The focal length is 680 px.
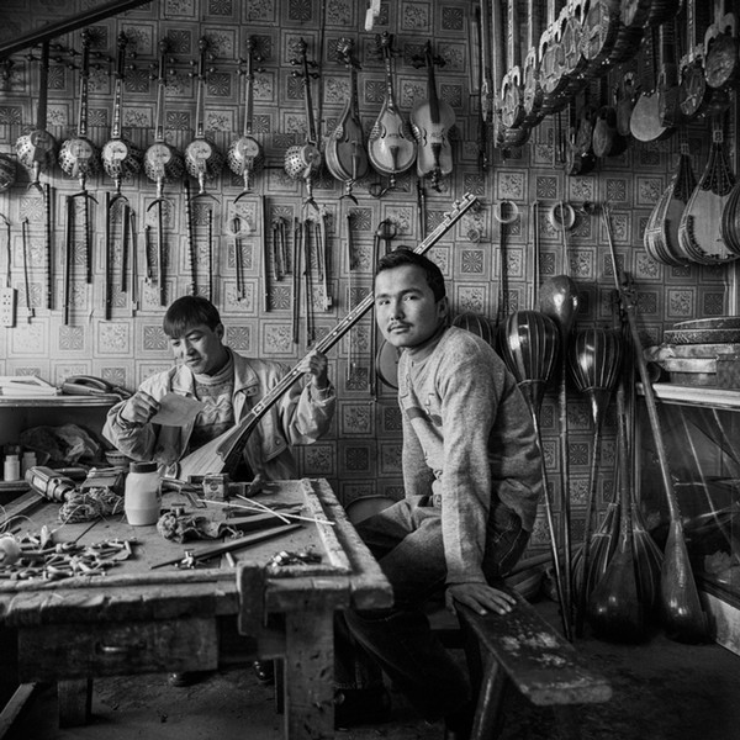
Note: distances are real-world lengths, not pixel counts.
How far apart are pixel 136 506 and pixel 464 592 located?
973 mm

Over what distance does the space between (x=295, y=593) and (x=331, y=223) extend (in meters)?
2.97

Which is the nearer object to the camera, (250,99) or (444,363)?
(444,363)

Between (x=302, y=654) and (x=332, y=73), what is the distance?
3.54m

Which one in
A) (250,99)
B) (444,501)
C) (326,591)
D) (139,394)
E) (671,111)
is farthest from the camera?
(250,99)

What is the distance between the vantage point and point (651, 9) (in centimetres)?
242

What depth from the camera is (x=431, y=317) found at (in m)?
2.42

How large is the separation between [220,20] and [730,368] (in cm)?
338

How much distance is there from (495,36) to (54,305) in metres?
2.88

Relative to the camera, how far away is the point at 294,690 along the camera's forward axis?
4.71ft

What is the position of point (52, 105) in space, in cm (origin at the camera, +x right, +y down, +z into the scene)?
(-182, -151, 389)

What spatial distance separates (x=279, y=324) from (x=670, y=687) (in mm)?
2684

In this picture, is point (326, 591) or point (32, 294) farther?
point (32, 294)

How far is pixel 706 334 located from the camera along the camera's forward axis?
11.2 ft

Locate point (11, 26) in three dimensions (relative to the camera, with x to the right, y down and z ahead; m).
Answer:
(-2.04, -1.96, 3.87)

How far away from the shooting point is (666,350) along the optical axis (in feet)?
12.1

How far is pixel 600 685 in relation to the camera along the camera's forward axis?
59.8 inches

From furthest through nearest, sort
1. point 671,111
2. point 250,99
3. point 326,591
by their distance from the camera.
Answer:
point 250,99, point 671,111, point 326,591

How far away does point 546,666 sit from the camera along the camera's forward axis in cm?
160

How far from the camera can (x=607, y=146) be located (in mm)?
3998

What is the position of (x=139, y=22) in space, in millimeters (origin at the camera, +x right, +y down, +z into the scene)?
(-1330, -2008, 3926)

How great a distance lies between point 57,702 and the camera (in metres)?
2.71

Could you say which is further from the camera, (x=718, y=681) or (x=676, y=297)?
(x=676, y=297)
